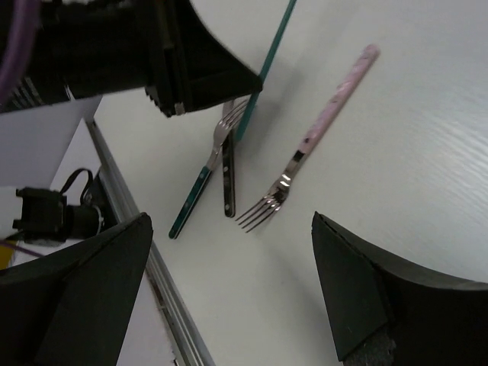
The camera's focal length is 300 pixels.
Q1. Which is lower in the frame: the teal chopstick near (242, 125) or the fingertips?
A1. The fingertips.

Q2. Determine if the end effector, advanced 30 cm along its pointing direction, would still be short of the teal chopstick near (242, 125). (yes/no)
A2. No.

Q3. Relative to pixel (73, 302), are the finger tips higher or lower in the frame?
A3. Higher.

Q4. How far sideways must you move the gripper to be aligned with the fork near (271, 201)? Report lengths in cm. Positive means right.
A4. +3.5

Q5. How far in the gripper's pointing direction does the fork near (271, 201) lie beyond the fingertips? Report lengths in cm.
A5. 10.8

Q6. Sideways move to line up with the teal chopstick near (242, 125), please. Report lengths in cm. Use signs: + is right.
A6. +0.4

